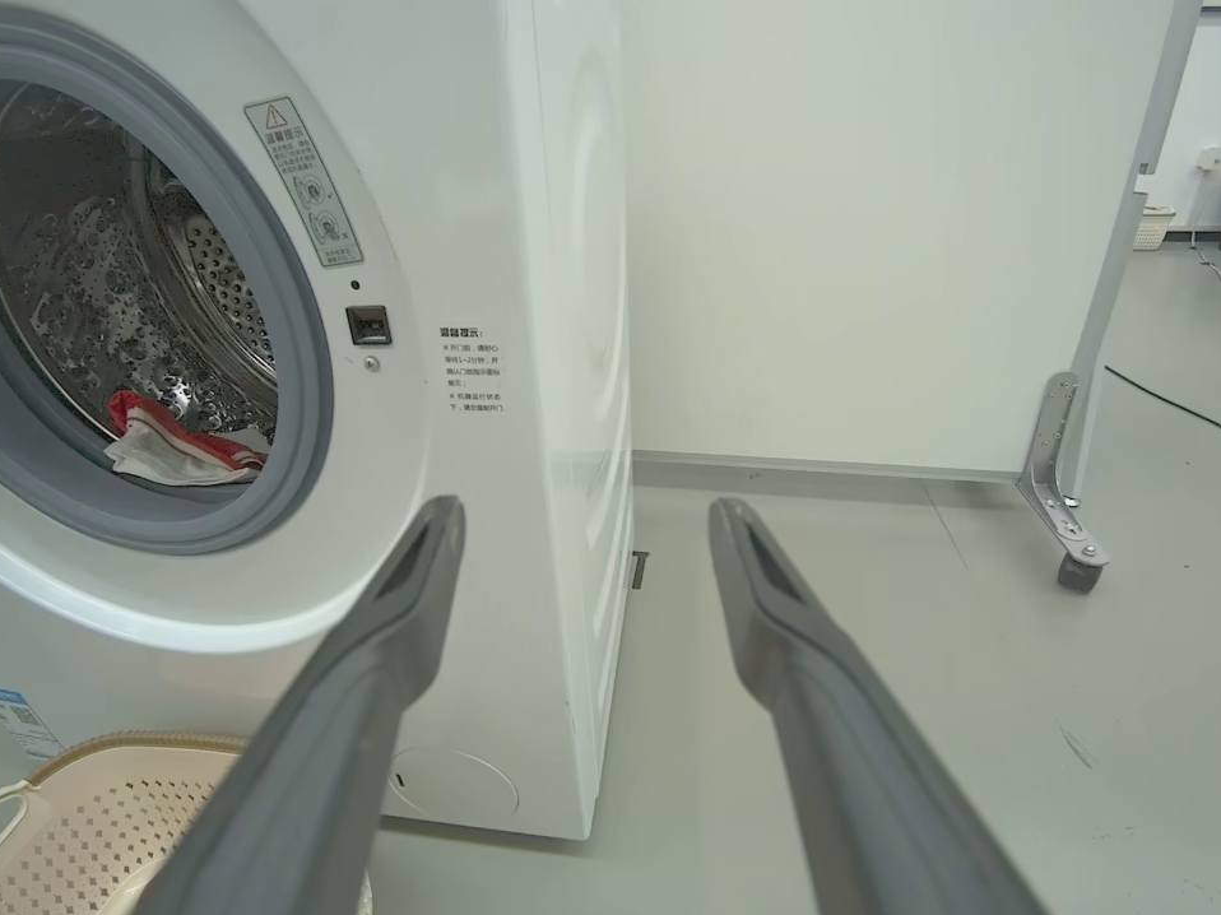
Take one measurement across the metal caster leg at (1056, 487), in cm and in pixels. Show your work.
Actual size ≈ 25.0 cm
Opposite edges: (1042, 403), (1074, 589)
Apparent size = sqrt((1074 - 1042)^2 + (589 - 403)^2) = 189 px
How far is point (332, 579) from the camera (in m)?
0.427
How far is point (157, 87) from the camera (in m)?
0.287
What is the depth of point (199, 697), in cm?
49.7
